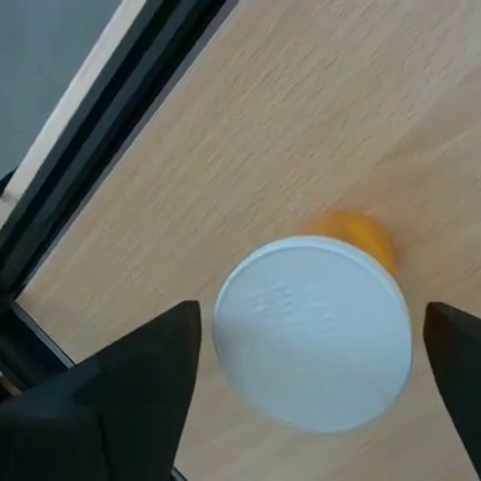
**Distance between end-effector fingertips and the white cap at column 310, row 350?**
The white cap at column 310, row 350 is 1.7 cm away.

